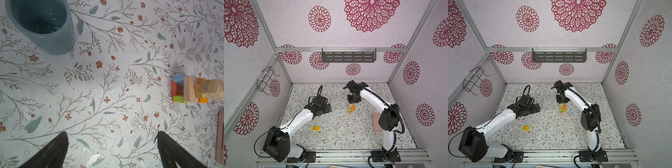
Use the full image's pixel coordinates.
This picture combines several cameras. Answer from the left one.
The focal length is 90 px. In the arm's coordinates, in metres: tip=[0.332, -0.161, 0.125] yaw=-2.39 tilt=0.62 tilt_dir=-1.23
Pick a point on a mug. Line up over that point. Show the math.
Mug: at (42, 26)
Spot straight below the gripper: (97, 112)
Offset right in the image ≈ -0.110 m
Offset up in the image ≈ 0.165 m
Image right, in the arm's axes = (cos(yaw), sin(yaw)) = (cos(-2.39), sin(-2.39)) = (-0.731, -0.683)
Image up, in the arm's axes = (-sin(yaw), cos(yaw)) = (0.683, -0.731)
Move = offset right * image right + offset up * image up = -0.110 * (-0.731, -0.683) + 0.165 * (0.683, -0.731) = (0.193, -0.045) m
Goal = tip + move = (0.332, -0.161) + (0.193, -0.045) = (0.525, -0.206) m
Length of the move = sqrt(0.193^2 + (-0.045)^2) = 0.198 m
Lined up to begin with (within 0.02 m)? 0.198 >= 0.02, so no
